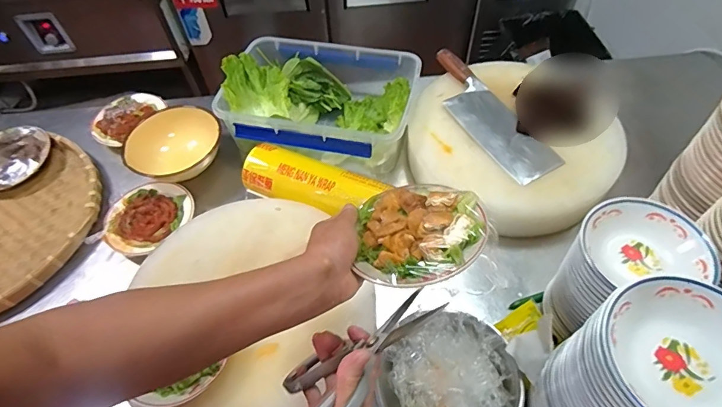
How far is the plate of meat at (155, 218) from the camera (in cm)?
76.1
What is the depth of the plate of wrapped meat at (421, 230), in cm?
44.1
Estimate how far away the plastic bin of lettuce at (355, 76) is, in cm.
85.3
